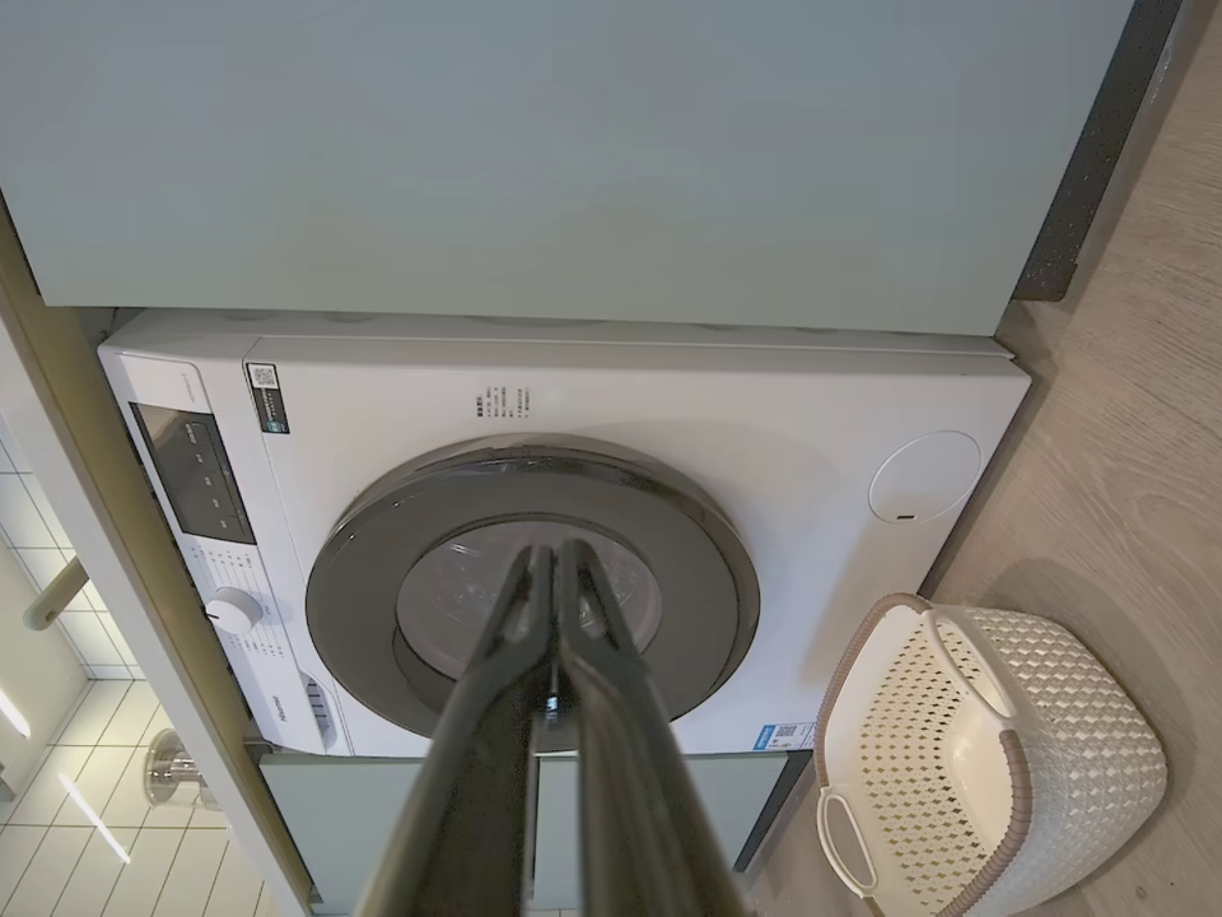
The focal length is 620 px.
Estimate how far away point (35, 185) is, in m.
0.442
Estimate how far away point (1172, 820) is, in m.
0.442
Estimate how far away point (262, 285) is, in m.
0.486
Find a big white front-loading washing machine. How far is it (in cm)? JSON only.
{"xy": [385, 447], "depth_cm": 56.4}
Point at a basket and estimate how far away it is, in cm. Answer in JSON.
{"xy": [945, 702], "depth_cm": 65.8}
